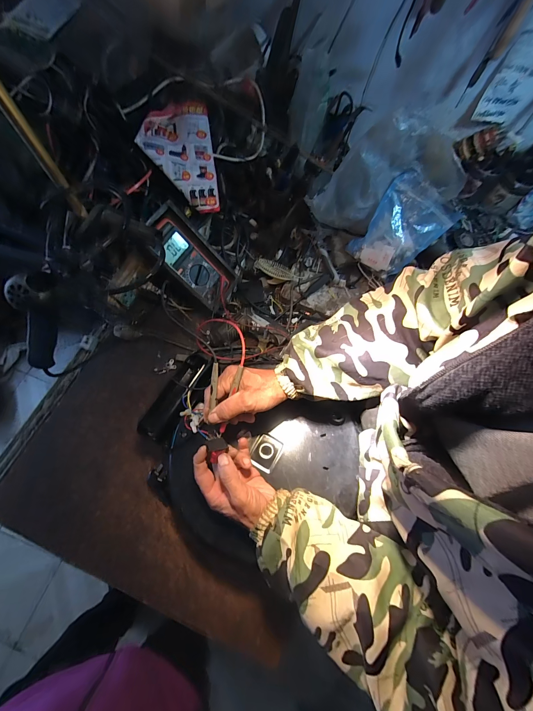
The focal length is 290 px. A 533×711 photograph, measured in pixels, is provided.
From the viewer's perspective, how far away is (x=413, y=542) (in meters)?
0.250

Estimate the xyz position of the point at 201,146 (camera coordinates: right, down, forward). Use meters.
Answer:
(-0.141, -0.455, 0.623)

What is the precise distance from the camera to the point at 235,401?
39.0 cm

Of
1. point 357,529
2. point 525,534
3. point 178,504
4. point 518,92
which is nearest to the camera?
point 525,534

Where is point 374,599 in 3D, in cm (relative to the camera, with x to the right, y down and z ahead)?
(11.4, 25.8, 30.2)

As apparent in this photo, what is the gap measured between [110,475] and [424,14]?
1.097m

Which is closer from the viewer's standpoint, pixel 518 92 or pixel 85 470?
pixel 85 470

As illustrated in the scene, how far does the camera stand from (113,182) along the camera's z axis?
0.598m

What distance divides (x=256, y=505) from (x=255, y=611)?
0.890ft

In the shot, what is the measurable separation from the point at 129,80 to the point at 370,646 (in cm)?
106.2

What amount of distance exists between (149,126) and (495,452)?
77.8 cm

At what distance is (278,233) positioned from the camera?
2.349 ft

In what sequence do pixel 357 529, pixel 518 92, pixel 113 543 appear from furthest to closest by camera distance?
1. pixel 518 92
2. pixel 113 543
3. pixel 357 529

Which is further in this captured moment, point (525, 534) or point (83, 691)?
point (83, 691)

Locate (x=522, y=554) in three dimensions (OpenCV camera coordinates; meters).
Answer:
(0.115, 0.090, 0.129)

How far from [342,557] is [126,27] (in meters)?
0.983

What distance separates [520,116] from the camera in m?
0.655

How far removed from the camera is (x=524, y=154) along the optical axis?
26.46 inches

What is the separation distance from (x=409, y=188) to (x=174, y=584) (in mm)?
864

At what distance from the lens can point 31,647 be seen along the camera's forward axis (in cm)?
105.0

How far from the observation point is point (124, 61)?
2.006ft

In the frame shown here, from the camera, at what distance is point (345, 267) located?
0.684 m
